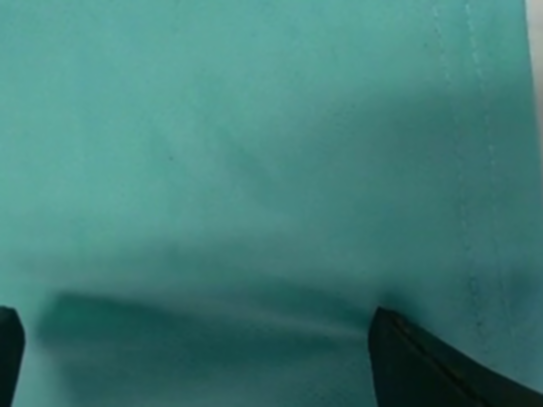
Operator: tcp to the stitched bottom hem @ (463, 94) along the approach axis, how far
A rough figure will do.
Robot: around 3 centimeters
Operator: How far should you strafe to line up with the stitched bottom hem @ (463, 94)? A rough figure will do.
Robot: 6 centimeters to the right
